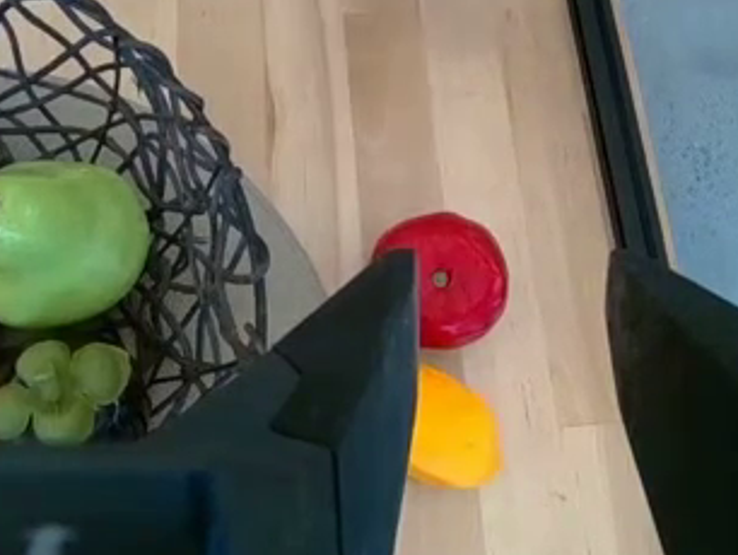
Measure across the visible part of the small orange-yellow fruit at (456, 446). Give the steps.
Physical span ≈ 4.5 cm
Endpoints: (453, 488), (463, 385)
Span in pixels = sqrt((463 - 453)^2 + (488 - 385)^2) = 103 px
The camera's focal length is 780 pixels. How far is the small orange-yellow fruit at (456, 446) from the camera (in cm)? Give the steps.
Distance from the camera = focal length * physical span / span in pixels = 780 * 4.5 / 103 = 34.1 cm
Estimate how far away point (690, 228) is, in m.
1.362
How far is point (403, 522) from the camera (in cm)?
37.4
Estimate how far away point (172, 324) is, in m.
0.360
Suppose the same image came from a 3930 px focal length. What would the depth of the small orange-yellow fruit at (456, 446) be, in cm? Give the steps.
Distance from the camera = focal length * physical span / span in pixels = 3930 * 4.5 / 103 = 171.7 cm
